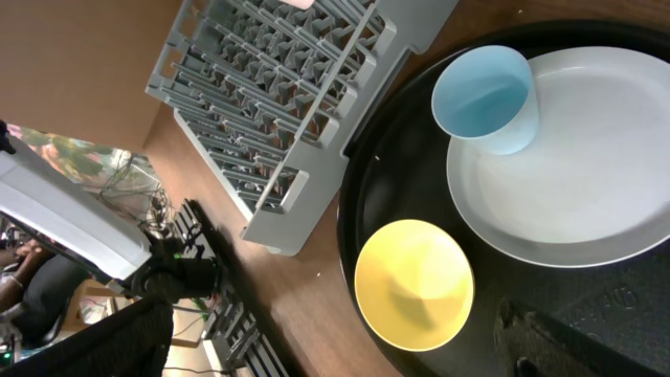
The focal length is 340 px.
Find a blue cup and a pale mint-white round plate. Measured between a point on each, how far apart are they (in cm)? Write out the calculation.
Blue cup: pixel (485, 98), depth ≈ 31.6 cm
Pale mint-white round plate: pixel (563, 202), depth ≈ 29.1 cm
Gap in the image plane ≈ 11.1 cm
Depth gap = 31.6 - 29.1 = 2.5 cm
Total distance = √(gap in the image plane² + depth gap²) = √(11.1² + 2.5²) = 11.4 cm
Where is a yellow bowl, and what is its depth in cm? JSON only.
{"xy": [412, 281], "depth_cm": 36.2}
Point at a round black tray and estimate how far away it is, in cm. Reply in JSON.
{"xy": [610, 298], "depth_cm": 26.2}
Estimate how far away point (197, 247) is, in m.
0.616
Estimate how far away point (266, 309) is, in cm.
50.7
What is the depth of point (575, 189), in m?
0.288
